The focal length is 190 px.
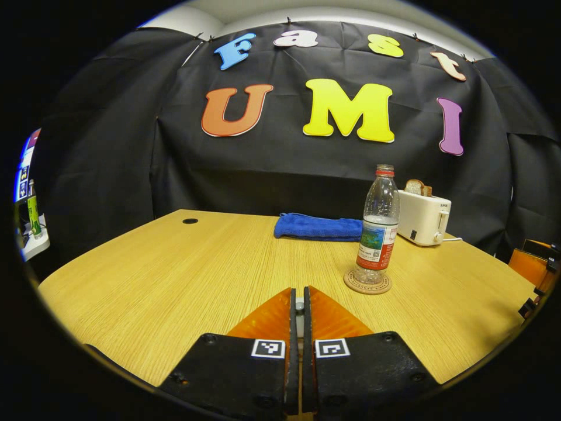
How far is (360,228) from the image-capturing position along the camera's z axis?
1.683ft

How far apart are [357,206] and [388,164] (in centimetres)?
21.1

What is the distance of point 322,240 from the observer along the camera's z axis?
1.583 ft

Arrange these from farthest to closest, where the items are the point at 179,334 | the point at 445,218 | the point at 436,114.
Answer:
the point at 436,114 > the point at 445,218 > the point at 179,334

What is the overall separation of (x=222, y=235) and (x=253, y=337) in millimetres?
424

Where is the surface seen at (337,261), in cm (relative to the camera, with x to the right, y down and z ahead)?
(11.7, 12.0, 36.2)

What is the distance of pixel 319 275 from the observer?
1.005 ft

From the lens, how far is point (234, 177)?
0.68m

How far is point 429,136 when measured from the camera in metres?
0.49

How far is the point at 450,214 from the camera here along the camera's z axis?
536 millimetres

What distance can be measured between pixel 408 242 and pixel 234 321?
519mm

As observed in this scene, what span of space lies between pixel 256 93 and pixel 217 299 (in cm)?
79.9

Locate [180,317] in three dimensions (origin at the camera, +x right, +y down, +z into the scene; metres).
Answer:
(-0.132, 0.150, 0.174)

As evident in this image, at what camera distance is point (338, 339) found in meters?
0.06

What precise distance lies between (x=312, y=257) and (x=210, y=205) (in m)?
0.52

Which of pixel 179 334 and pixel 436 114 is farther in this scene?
pixel 436 114

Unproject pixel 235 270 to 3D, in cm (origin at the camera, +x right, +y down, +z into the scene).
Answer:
(-8.2, 12.0, 31.3)

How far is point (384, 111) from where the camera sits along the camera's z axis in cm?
53.0

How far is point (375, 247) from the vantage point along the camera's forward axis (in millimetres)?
252

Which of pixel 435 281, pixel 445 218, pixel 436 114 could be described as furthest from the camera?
pixel 436 114

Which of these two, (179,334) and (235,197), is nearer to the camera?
(179,334)

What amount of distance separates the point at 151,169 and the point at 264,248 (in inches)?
28.26

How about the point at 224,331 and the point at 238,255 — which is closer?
the point at 224,331
